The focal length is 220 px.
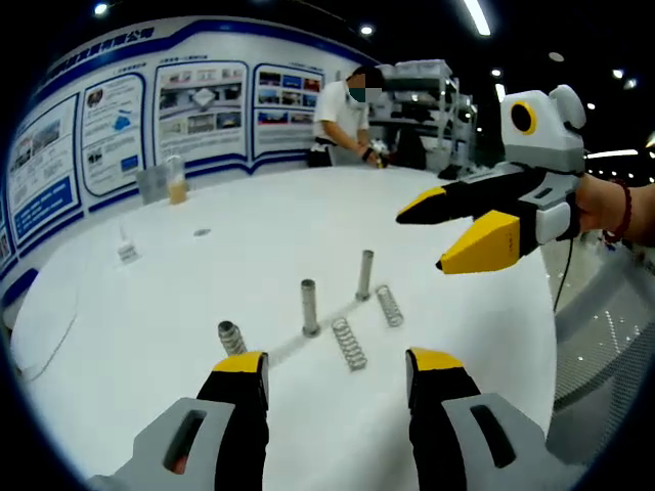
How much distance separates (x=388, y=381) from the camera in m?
0.149

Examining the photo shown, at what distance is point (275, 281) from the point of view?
264 mm

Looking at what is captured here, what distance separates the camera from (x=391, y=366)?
6.33 inches

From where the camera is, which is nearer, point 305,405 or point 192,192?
point 305,405

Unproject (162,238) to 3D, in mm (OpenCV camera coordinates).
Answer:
(-371, -26, 366)

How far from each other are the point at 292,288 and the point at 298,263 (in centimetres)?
5.7

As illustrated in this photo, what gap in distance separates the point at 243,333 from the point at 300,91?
268.5 centimetres

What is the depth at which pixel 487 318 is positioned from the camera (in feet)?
0.658

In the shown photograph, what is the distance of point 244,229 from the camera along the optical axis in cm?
40.8

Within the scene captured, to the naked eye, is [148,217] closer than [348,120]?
Yes

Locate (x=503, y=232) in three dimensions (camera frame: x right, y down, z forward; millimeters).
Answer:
(85, -9, 84)

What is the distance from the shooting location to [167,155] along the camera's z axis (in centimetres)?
138.8

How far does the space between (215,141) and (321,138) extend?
1110 millimetres

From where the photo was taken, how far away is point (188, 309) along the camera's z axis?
0.206 m

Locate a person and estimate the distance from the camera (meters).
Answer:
(343, 113), 1.306 meters

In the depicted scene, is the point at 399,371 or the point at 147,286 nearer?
the point at 399,371

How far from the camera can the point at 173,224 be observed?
17.29 inches

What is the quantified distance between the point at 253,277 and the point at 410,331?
20.1cm
